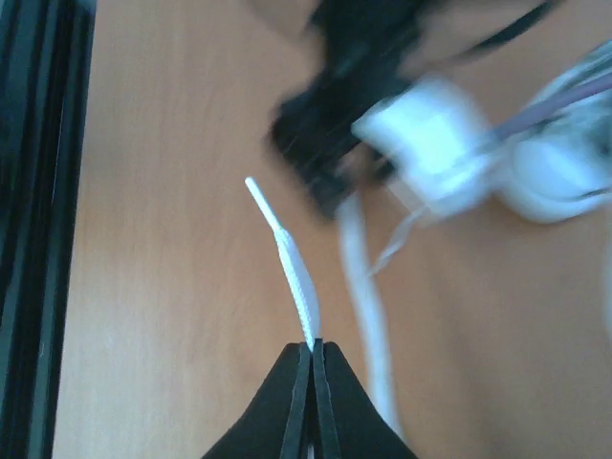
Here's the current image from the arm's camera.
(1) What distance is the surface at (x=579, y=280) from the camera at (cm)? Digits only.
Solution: 32.8
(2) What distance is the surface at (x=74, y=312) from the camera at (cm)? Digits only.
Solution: 28.4
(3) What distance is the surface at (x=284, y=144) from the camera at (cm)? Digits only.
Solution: 25.6
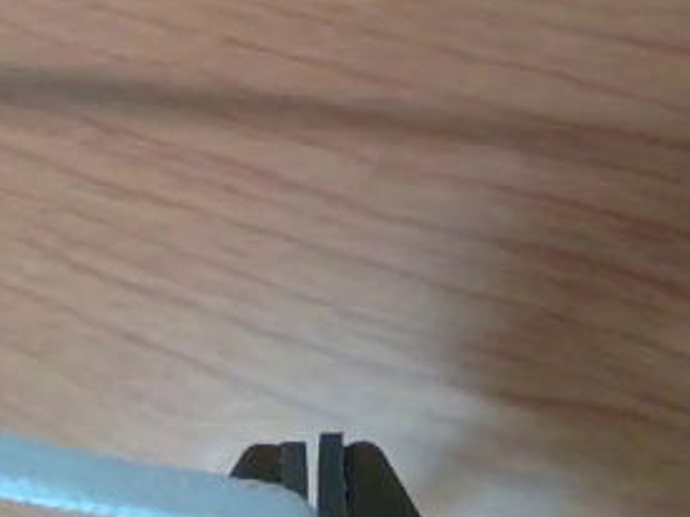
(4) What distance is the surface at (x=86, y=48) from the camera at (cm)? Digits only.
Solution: 13.4
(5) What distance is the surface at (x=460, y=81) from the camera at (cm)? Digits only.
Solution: 11.1
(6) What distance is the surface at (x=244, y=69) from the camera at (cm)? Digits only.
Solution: 12.4
